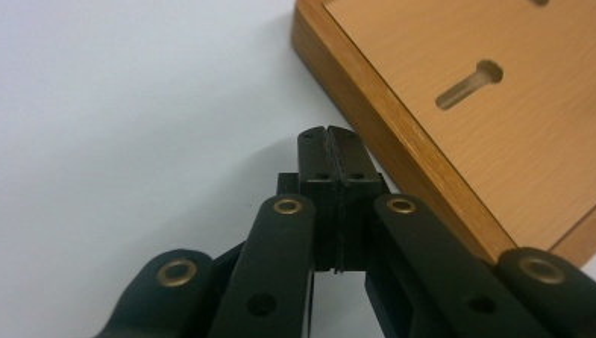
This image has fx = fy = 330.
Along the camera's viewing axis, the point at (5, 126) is 15.1 cm out.
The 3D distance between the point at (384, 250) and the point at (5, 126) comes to 17.5 cm.
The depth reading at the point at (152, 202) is 14.8 cm.
